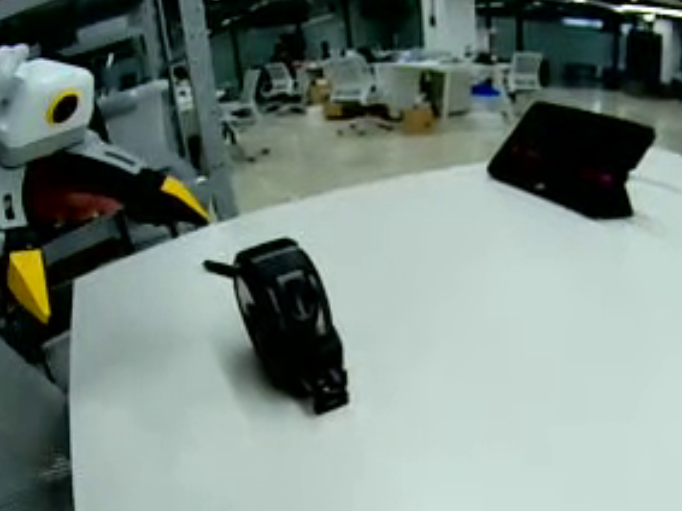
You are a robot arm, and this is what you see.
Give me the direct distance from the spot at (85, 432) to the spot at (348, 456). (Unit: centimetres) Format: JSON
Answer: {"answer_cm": 18.7}
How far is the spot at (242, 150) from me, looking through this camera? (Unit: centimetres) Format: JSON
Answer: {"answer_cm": 414.3}
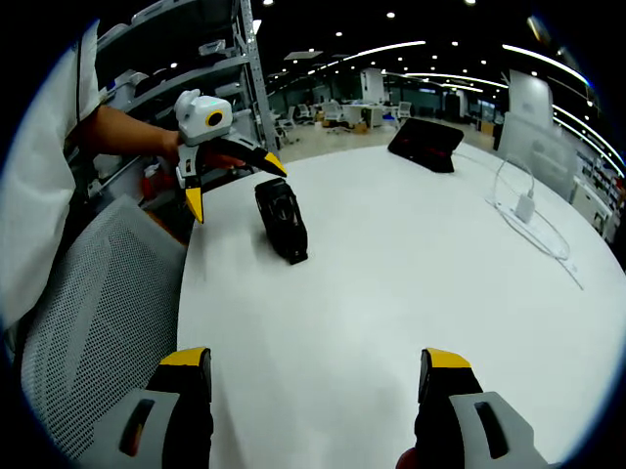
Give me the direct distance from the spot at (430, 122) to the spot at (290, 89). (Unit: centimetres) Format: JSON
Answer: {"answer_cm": 553.2}
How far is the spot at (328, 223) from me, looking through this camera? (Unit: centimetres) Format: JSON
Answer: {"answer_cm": 30.5}
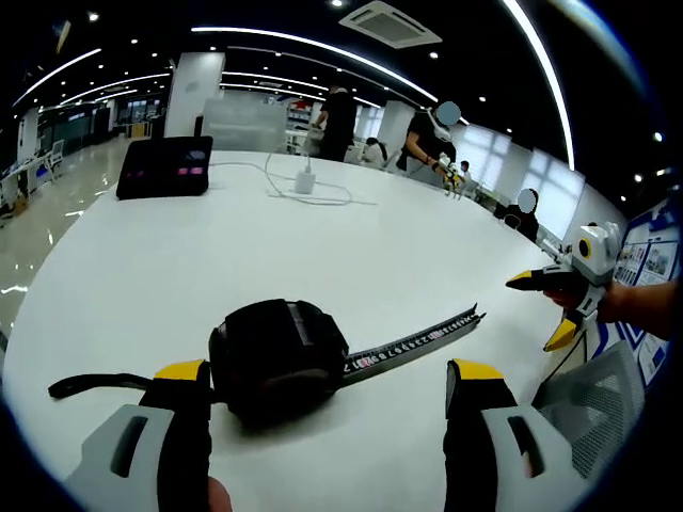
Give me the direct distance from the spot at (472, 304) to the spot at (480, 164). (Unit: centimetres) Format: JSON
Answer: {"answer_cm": 624.1}
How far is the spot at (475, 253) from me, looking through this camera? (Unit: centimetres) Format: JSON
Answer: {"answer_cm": 55.0}
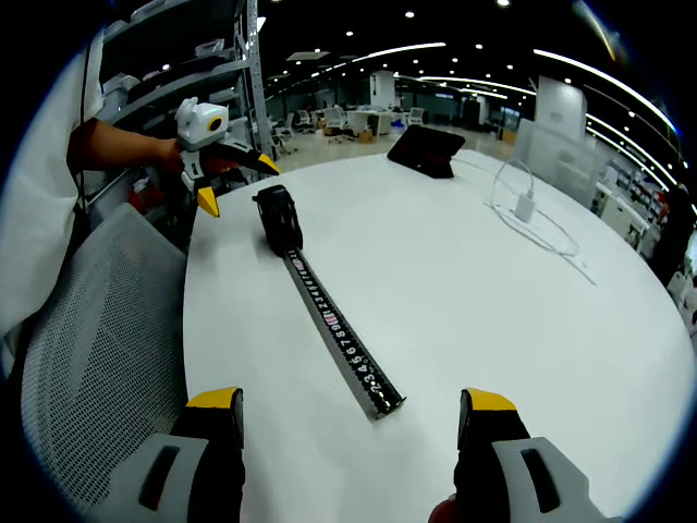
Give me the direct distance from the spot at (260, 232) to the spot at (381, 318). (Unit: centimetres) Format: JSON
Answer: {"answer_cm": 24.7}
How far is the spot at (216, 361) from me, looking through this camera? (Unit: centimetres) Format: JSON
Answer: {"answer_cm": 19.0}
